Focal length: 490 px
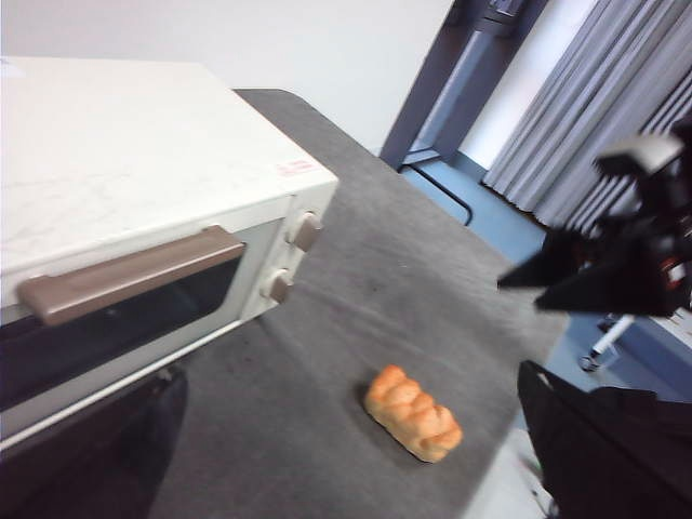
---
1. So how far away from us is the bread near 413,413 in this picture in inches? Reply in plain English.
Close to 20 inches.
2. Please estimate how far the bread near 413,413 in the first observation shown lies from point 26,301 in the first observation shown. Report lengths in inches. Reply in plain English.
Straight line: 15 inches.
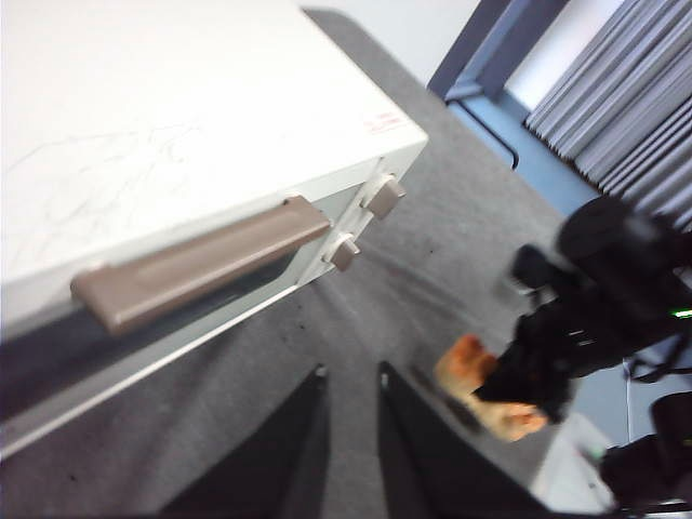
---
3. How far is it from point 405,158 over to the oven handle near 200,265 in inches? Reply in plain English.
Somewhere around 8 inches.
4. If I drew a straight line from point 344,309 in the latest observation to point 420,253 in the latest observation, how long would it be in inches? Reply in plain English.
It's about 7 inches.
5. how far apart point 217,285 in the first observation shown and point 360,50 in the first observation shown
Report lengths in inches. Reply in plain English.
Looks like 43 inches.
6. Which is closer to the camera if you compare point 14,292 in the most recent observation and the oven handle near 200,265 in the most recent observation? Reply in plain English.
Going with point 14,292 in the most recent observation.
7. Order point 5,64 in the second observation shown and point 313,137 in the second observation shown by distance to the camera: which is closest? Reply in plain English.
That's point 5,64 in the second observation shown.
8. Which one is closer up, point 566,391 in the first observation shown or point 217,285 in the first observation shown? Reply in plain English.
Point 566,391 in the first observation shown is nearer.
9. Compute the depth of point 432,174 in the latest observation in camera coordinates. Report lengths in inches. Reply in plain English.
31 inches, roughly.
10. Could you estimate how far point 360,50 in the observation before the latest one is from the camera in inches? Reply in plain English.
Roughly 52 inches from the viewpoint.
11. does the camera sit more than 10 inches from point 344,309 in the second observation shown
Yes.
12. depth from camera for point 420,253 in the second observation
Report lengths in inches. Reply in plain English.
About 25 inches.
